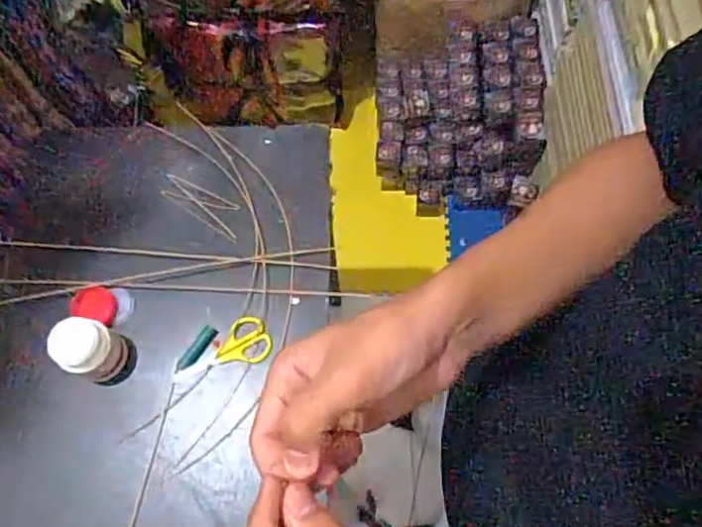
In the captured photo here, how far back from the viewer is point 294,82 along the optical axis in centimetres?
146.9

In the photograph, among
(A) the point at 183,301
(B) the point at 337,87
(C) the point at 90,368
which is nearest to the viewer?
(C) the point at 90,368

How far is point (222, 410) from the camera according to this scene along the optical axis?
0.685 m

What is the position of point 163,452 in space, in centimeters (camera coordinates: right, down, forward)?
(-20.6, 20.7, 66.6)

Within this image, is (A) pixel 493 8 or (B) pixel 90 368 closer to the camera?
(B) pixel 90 368

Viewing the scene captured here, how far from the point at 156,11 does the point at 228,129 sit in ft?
1.309

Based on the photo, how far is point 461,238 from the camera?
154.5 cm

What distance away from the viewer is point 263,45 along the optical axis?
1350 millimetres

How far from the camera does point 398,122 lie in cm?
149.8

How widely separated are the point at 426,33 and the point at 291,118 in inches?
15.65

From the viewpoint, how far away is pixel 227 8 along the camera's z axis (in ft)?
4.318

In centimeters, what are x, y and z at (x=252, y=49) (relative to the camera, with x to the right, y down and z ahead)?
(-22.3, -48.5, 137.2)

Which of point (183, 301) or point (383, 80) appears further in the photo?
point (383, 80)

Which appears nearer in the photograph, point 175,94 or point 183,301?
point 183,301

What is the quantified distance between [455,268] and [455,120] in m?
1.140

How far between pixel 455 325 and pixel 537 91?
3.844 ft

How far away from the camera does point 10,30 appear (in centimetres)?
96.3

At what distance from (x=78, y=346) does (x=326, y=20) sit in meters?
1.020

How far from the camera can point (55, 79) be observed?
1.083 metres

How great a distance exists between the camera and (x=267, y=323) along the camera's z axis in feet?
2.355

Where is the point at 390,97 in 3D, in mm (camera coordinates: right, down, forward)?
(98, -414, 1514)

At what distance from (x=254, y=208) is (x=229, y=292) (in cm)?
10.9

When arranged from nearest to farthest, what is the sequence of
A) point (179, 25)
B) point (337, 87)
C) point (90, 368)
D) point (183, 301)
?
point (90, 368) < point (183, 301) < point (179, 25) < point (337, 87)
